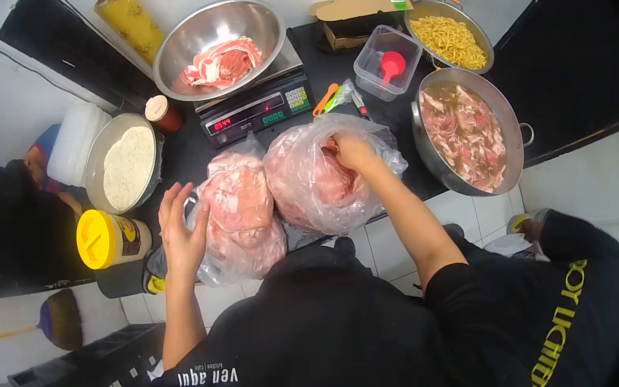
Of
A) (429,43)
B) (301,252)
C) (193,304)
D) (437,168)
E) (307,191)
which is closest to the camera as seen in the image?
(193,304)

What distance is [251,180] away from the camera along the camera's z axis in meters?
0.57

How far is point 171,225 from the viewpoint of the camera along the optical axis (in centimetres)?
30.2

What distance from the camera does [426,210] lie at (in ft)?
1.26

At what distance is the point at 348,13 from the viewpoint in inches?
22.59

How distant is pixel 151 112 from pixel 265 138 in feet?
1.25

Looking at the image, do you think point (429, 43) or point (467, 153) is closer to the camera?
point (467, 153)

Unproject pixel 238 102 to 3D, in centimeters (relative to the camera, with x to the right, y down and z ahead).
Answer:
(-19.9, -26.0, 64.7)

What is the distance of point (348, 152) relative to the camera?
485 millimetres

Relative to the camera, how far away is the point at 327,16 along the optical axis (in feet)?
1.91

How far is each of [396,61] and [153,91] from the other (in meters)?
0.81

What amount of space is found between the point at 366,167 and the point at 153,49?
706 mm

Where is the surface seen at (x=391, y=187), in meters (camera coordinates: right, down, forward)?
(0.147, -0.011, 0.422)

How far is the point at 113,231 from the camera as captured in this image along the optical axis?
477 mm

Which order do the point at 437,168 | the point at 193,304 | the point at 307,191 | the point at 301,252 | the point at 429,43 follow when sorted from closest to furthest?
1. the point at 193,304
2. the point at 307,191
3. the point at 301,252
4. the point at 437,168
5. the point at 429,43

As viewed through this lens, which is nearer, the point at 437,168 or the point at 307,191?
the point at 307,191

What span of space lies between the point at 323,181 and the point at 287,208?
109mm

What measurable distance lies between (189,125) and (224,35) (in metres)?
0.32

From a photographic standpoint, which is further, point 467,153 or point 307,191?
point 467,153

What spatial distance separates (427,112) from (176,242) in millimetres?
682

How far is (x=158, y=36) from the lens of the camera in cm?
52.9

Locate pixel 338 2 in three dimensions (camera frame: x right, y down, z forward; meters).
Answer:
(0.101, -0.572, 0.572)

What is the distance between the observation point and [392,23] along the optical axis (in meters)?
0.69
